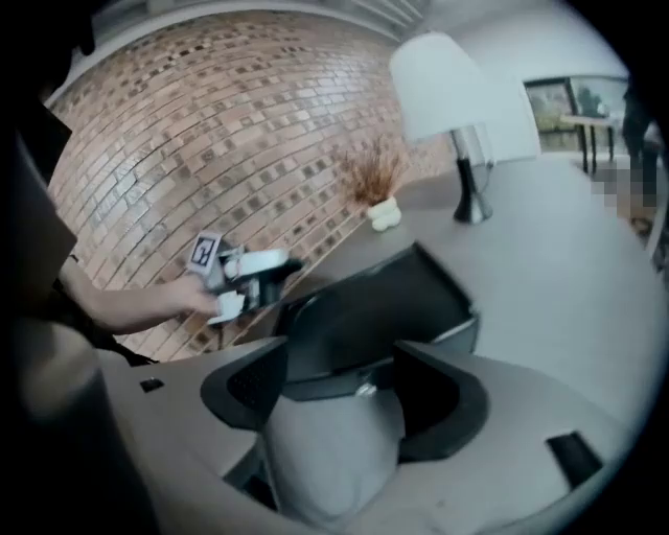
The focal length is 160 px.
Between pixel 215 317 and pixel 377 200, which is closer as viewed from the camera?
pixel 215 317

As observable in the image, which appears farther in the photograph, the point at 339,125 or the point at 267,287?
the point at 339,125

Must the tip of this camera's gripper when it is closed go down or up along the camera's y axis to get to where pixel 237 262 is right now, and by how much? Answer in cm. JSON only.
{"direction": "up", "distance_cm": 5.6}

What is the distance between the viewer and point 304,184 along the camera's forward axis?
0.611 metres

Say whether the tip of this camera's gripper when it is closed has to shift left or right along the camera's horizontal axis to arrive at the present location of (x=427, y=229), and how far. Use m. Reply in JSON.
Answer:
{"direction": "right", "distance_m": 0.243}

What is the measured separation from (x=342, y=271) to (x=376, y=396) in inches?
12.45

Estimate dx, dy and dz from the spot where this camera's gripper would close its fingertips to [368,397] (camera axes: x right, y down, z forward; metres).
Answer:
(0.047, 0.110, 0.051)

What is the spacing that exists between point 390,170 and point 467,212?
22.1cm

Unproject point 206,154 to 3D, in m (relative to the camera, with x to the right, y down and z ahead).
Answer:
(-0.457, -0.393, 0.391)

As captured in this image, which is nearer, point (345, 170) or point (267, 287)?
point (267, 287)

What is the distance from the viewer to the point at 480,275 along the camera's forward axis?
197mm

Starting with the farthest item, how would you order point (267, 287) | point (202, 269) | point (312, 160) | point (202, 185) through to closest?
point (312, 160) > point (202, 185) > point (267, 287) > point (202, 269)

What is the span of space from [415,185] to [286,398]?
0.941 meters

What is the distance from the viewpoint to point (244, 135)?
44.7 centimetres

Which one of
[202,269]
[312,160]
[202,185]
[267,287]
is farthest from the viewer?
[312,160]

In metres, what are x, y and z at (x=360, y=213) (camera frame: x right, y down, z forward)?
(0.126, -0.267, 0.787)

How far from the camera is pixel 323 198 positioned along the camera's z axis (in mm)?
666

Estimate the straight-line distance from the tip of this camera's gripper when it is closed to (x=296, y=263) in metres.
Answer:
0.212

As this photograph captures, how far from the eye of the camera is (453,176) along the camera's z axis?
0.548 meters

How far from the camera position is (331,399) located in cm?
17.5

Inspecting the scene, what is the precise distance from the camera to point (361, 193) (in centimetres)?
44.2

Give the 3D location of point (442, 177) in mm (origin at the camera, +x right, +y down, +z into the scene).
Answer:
(501, -414, 598)

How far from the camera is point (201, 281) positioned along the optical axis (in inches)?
8.63

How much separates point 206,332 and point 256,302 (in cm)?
41.8

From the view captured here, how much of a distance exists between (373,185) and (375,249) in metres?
0.181

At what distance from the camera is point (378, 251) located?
41.8cm

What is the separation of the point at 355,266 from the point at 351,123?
83.0cm
